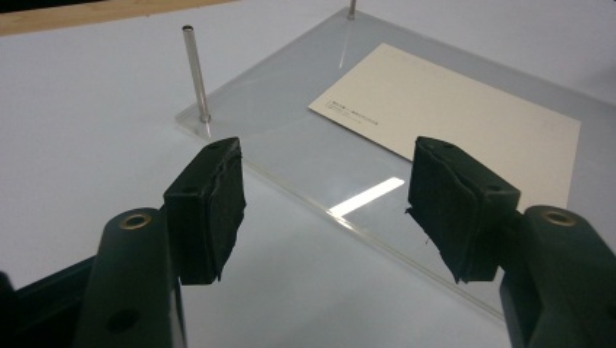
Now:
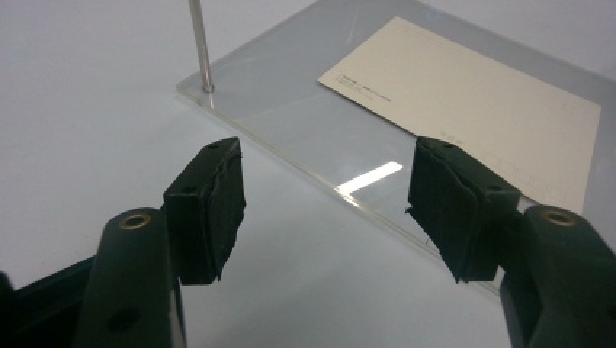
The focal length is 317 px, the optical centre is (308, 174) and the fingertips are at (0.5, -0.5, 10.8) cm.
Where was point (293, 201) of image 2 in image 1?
[287, 223]
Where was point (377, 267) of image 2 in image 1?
[370, 286]
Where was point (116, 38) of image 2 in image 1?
[118, 74]
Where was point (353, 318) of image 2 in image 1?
[348, 335]
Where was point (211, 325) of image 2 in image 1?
[210, 343]
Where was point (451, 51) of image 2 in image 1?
[435, 74]
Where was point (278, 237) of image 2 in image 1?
[272, 257]
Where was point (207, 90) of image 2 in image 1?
[203, 120]
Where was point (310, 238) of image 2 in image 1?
[303, 259]
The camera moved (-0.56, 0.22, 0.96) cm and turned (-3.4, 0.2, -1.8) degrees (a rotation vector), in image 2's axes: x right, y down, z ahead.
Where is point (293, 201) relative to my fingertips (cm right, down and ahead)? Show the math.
In image 1: (287, 223)
Lens distortion: small
With the camera's turn undone = (287, 223) rotated by (3.4, -0.2, 1.8) degrees = (285, 203)
Shift in x = 285 - 293 = -8 px, too small to triangulate
Depth by eye: about 17.0 cm
Right of the camera = (x - centre x) * depth / focal length = (293 - 308) * 17.0 / 317 = -0.8 cm
Down from the camera = (y - centre y) * depth / focal length = (201 - 174) * 17.0 / 317 = 1.4 cm
From the fingertips = (right, down, depth) - fingertips = (-0.8, 1.4, 17.0) - (0.5, -0.5, 10.8) = (-1.3, 1.9, 6.2) cm
Is that point where the fingertips would close? no
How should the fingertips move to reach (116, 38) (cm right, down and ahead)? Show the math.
In image 1: (118, 74)
Lens distortion: small
With the camera's turn undone = (118, 74) rotated by (3.4, -0.2, 1.8) degrees = (116, 47)
Shift in y = 47 - 38 = 9 px, too small to triangulate
Depth by eye: about 23.6 cm
Right of the camera: about -14.4 cm
Down from the camera: about -10.3 cm
From the fingertips = (right, down, depth) - fingertips = (-14.4, -10.3, 23.6) - (0.5, -0.5, 10.8) = (-14.9, -9.8, 12.8) cm
Is that point where the fingertips would close? no
